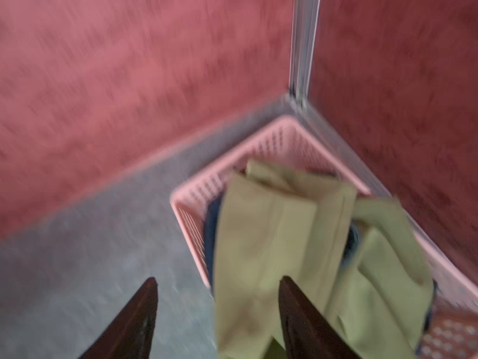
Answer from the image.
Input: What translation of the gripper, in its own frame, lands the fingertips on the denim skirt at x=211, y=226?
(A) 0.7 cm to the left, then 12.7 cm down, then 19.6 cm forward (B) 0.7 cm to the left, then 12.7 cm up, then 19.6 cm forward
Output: A
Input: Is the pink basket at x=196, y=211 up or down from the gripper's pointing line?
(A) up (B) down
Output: B
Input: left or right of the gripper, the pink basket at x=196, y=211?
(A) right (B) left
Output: B
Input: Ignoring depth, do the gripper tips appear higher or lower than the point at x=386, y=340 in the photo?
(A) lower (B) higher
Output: B
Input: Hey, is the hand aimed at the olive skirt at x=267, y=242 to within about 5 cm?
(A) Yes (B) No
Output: B
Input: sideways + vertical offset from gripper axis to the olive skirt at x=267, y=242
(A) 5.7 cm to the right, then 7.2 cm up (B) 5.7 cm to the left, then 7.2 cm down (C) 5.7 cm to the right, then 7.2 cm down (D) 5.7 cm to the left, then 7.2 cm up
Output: C
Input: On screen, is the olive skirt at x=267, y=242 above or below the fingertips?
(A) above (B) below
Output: A
